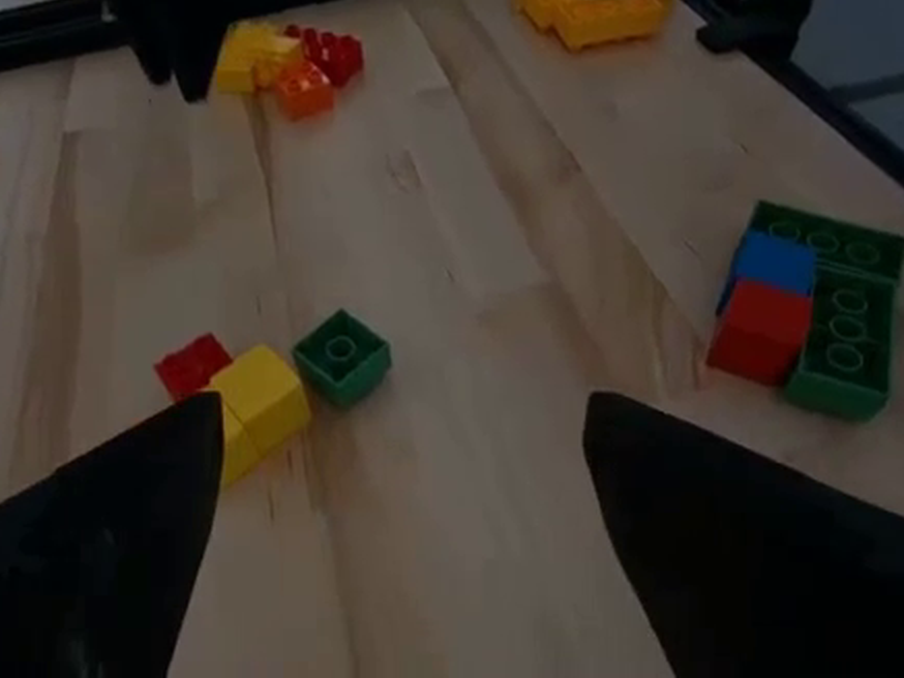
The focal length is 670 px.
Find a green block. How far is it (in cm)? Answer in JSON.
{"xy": [342, 354], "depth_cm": 30.8}
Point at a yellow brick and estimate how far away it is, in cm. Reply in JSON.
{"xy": [240, 451], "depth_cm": 28.2}
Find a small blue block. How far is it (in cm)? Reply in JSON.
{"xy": [774, 261], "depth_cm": 29.6}
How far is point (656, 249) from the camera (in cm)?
35.0
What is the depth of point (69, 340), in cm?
35.7
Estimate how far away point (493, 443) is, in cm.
28.9
